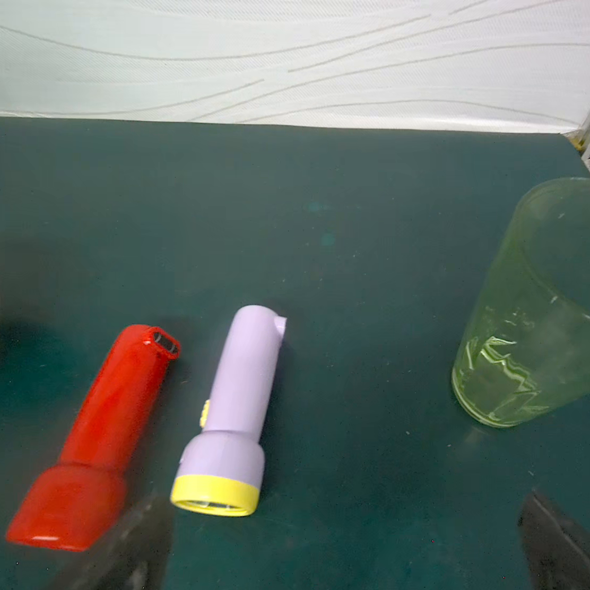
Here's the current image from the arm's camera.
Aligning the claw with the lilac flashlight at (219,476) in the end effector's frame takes 6.5 cm to the left and 7.0 cm down.
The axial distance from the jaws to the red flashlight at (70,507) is 5.8 cm.
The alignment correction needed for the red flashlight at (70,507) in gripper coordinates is 13.8 cm to the left and 7.7 cm down.
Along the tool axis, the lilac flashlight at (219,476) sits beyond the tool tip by 7.0 cm.
